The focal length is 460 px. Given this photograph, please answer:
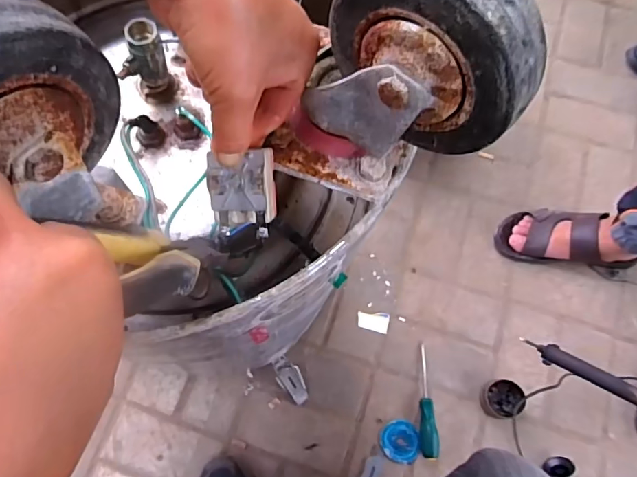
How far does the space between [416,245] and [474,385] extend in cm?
27.9

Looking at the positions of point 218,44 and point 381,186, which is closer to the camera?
point 218,44

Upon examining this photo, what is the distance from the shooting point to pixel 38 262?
0.120 metres

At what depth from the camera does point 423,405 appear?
2.623ft

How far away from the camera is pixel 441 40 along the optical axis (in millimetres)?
197

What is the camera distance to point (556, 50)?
3.731 ft

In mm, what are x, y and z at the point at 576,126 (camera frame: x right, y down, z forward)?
(538, -232, 1054)

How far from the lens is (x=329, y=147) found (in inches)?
11.51

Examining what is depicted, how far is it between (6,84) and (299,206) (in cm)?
29.7

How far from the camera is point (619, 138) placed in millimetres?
1045

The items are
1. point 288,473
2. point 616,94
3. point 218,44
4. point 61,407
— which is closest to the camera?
point 61,407

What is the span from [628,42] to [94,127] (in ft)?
4.204

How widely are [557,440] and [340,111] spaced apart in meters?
0.793

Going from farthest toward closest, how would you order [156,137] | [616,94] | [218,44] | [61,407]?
[616,94]
[156,137]
[218,44]
[61,407]

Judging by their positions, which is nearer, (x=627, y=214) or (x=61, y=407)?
(x=61, y=407)

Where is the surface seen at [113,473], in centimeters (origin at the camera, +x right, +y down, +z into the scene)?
(-34.7, 39.7, 72.8)

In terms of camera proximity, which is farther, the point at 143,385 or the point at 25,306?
the point at 143,385

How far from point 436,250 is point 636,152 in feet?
1.600

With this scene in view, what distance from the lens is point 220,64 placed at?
0.205m

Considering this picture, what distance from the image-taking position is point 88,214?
0.767ft

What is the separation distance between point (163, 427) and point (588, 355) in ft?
2.513

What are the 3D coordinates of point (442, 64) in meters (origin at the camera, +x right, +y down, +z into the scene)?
(0.050, -0.071, 0.201)

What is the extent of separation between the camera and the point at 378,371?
0.829 m
